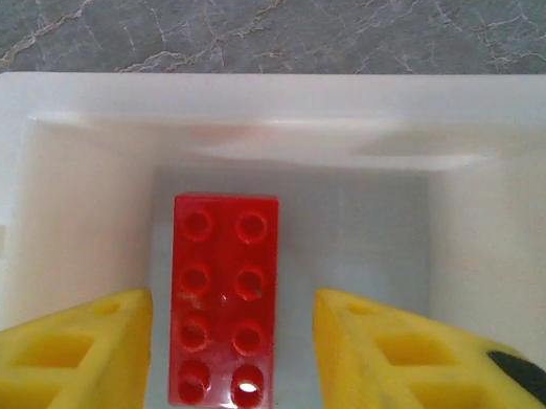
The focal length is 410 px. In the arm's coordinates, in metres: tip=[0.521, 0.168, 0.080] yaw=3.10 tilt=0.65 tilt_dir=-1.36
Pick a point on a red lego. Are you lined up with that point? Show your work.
Red lego: at (225, 294)
Where the gripper would land if lowered straight down: (243, 298)
Error right in the picture: about -0.004 m
Error up in the picture: about 0.002 m
Picture right, in the arm's axes = (cos(yaw), sin(yaw)) = (cos(3.10), sin(3.10)) = (-0.999, 0.042)
Picture up, in the arm's axes = (-sin(yaw), cos(yaw)) = (-0.042, -0.999)
Move = error right * picture right + error up * picture up = -0.004 * (-0.999, 0.042) + 0.002 * (-0.042, -0.999) = (0.004, -0.002) m
New position = tip + move = (0.521, 0.168) + (0.004, -0.002) = (0.525, 0.166) m
Length of the move = sqrt(0.004^2 + (-0.002)^2) = 0.004 m
Lined up (within 0.02 m)? 0.004 < 0.02, so yes
